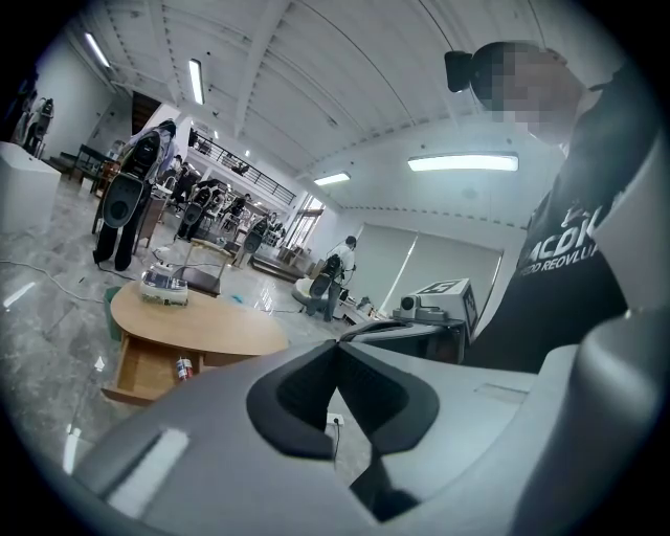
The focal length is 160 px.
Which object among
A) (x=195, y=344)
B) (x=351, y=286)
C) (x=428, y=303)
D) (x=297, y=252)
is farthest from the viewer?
(x=297, y=252)

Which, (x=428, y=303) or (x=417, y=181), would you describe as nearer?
(x=428, y=303)

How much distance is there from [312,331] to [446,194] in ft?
10.306

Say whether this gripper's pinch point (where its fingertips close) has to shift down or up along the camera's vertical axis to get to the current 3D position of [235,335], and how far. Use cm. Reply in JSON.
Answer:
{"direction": "down", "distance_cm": 33.5}

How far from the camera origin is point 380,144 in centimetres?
185.0

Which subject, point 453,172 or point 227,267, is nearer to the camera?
point 453,172

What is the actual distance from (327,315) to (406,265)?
6.688 feet

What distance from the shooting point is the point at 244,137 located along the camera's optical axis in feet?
9.972

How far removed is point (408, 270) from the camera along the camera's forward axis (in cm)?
325.6

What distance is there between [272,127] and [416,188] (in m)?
3.095

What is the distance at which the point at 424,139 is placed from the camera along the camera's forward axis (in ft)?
4.861

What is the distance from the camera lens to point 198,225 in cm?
287.0

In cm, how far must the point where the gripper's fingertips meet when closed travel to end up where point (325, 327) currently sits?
282.3

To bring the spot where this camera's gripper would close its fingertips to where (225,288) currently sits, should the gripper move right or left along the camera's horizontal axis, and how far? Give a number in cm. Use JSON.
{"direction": "left", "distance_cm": 163.5}

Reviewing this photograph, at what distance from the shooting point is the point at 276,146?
3.162 m

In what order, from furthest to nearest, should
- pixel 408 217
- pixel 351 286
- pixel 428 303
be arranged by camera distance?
1. pixel 351 286
2. pixel 408 217
3. pixel 428 303

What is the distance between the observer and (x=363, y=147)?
207.0 cm

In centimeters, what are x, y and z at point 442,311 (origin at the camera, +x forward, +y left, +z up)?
(16.6, -13.1, -5.6)

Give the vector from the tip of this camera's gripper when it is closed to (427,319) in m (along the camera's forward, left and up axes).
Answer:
(0.063, -0.107, -0.014)

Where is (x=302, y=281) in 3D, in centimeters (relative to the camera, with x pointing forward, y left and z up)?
(367.8, 75.8, -37.1)

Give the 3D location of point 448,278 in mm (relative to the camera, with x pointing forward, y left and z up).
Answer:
(2617, -2176, -259)

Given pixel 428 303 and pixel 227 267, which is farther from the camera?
pixel 227 267

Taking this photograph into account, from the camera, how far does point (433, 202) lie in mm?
2607

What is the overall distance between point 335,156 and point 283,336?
312.4 cm

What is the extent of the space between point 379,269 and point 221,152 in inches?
385.83

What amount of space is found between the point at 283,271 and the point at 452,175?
4.369 metres

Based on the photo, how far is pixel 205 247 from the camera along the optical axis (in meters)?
1.245
